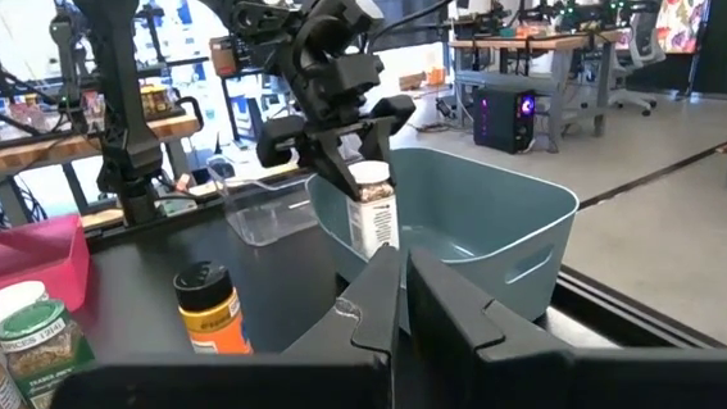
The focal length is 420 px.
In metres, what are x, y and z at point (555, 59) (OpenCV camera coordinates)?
(1.498, -1.128, 3.182)

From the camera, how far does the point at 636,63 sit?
12.906 feet

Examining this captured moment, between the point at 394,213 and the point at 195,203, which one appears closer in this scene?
the point at 394,213

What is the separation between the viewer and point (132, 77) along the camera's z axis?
613mm

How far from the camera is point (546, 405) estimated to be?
0.138ft

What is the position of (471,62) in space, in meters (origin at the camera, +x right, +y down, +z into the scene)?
(1.123, -1.484, 4.289)

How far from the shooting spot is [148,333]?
462 mm

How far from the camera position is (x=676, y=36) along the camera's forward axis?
4.018 metres

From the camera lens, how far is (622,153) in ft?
10.451

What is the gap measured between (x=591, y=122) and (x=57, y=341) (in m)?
4.479

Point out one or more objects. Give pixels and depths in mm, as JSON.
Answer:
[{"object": "white-lidded spice jar", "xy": [372, 213], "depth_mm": 439}]

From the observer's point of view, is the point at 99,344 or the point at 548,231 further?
the point at 99,344

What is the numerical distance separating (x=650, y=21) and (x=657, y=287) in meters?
3.334

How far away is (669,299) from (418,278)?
203.4 centimetres

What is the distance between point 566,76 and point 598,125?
673 millimetres

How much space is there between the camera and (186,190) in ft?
2.549

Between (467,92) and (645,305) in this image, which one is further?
(467,92)

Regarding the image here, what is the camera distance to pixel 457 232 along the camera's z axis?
551mm
